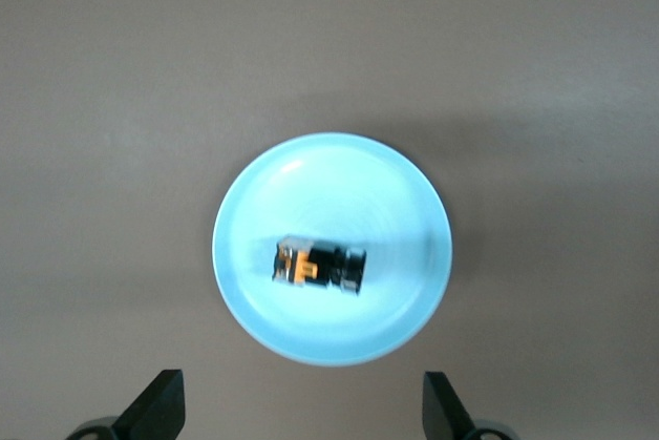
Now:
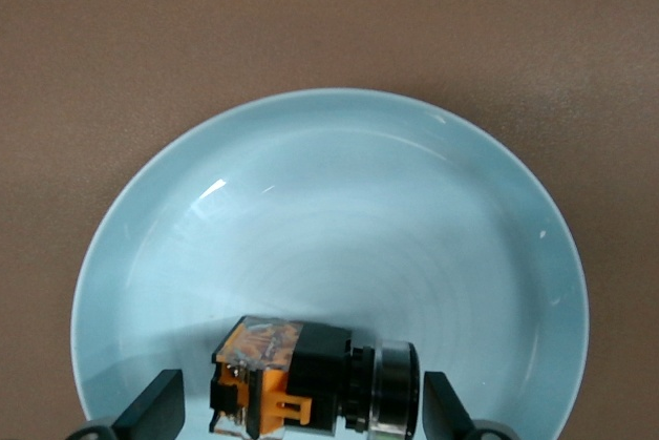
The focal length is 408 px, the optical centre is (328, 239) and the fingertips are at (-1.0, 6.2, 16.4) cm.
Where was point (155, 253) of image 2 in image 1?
[251, 201]
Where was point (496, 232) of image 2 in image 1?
[413, 205]
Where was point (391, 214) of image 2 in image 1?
[364, 192]
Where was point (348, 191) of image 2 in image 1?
[343, 179]
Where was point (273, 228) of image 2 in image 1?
[306, 193]
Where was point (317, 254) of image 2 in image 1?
[326, 207]
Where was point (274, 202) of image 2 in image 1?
[308, 181]
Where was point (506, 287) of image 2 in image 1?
[417, 231]
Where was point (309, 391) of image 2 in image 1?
[316, 261]
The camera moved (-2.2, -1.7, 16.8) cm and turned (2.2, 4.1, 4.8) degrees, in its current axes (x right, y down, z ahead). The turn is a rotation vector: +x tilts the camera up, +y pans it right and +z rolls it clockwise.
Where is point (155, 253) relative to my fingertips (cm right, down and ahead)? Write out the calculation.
Match in image 1: (251, 201)
Lens distortion: small
With the camera's turn undone = (251, 201) rotated by (-2.2, -4.1, -4.8) degrees = (218, 224)
Disparity in x = 218 - 155 = 63 px
Pixels from centre = 218 - 328 = -110 px
Depth = (focal length * move right - pixels from centre * move ahead) / disparity = (408 * (-2.2) - (-110) * 16.8) / 63 = (-897.6 - (-1848)) / 63 = 950.4 / 63 = 15.1 cm
Right of the camera = (x - centre x) * depth / focal length = (155 - 328) * 15.1 / 408 = -6.4 cm
Down from the camera = (y - centre y) * depth / focal length = (253 - 239) * 15.1 / 408 = 0.5 cm
From the fingertips = (right, down, depth) - fingertips = (-6.4, 0.5, 15.1) - (-1.0, 6.2, 16.4) = (-5.4, -5.7, -1.3) cm
Between the fingers? no
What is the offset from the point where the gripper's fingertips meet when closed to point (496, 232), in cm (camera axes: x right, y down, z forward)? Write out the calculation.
Match in image 1: (413, 205)
Lens distortion: small
With the camera's turn undone = (413, 205) rotated by (-2.2, -4.1, -4.8) degrees = (380, 215)
Disparity in x = 380 - 496 = -116 px
Pixels from centre = 380 - 328 = 52 px
Depth = (focal length * move right - pixels from centre * move ahead) / disparity = (408 * (-2.2) - 52 * 16.8) / (-116) = (-897.6 - 873.6) / (-116) = -1771.2 / (-116) = 15.3 cm
Right of the camera = (x - centre x) * depth / focal length = (496 - 328) * 15.3 / 408 = 6.3 cm
Down from the camera = (y - centre y) * depth / focal length = (232 - 239) * 15.3 / 408 = -0.3 cm
From the fingertips = (right, down, depth) - fingertips = (6.3, -0.3, 15.3) - (-1.0, 6.2, 16.4) = (7.3, -6.5, -1.1) cm
Between the fingers? no
